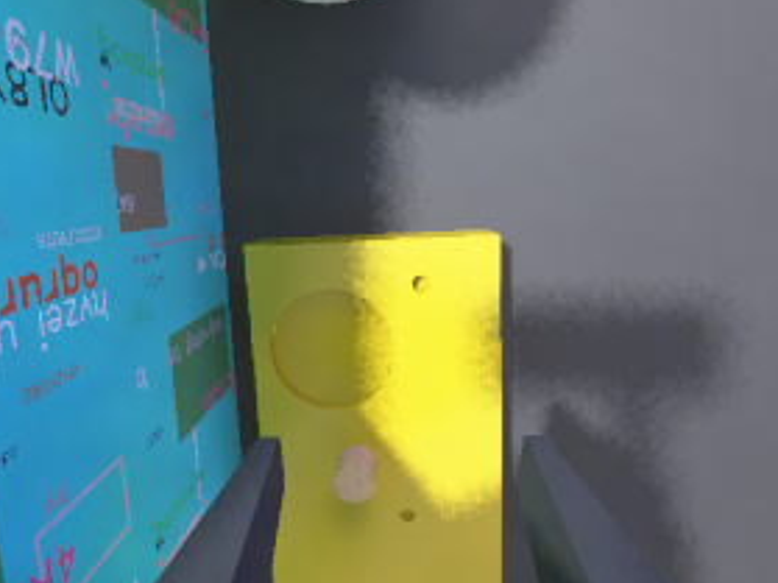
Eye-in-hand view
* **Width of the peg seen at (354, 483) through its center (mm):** 12
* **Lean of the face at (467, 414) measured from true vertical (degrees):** 90
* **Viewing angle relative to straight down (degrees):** 10
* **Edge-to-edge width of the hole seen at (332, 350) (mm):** 37
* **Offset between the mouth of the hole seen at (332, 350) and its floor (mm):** 5
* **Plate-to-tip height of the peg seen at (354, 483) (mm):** 12
